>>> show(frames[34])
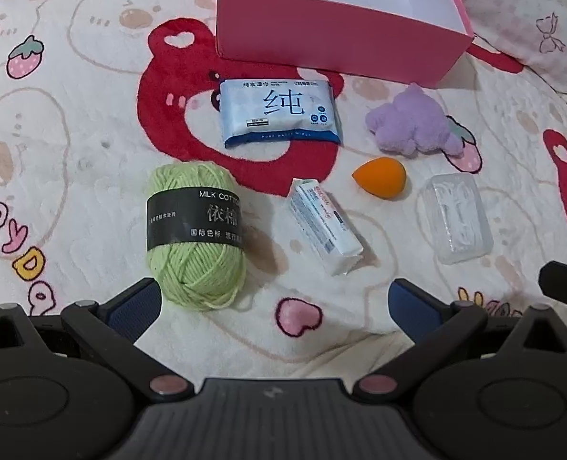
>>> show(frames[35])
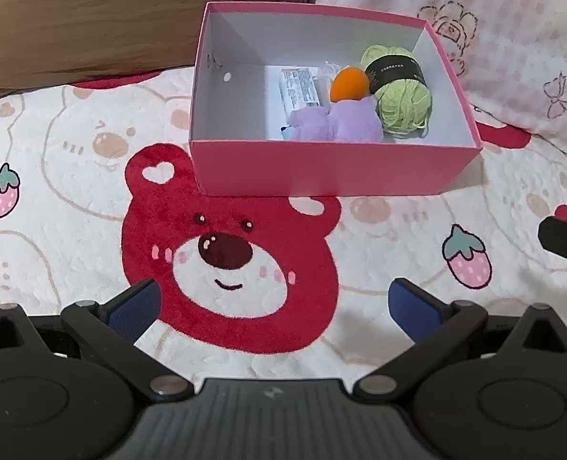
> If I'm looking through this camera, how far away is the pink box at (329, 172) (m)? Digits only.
0.341
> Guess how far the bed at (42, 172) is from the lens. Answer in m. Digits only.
0.367
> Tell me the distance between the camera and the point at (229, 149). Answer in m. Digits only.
0.292
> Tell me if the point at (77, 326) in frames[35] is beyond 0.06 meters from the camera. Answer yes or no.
yes
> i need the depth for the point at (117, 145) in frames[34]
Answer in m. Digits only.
0.323
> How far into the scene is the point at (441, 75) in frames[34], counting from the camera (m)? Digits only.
0.384
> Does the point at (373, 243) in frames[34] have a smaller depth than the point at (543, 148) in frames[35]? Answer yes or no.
yes
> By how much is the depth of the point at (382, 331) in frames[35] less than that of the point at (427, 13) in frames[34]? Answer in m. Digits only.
0.072
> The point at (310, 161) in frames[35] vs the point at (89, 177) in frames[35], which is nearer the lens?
point at (310, 161) in frames[35]
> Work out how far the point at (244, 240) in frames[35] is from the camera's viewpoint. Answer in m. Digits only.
0.362
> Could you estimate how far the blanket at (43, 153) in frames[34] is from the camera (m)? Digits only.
0.303
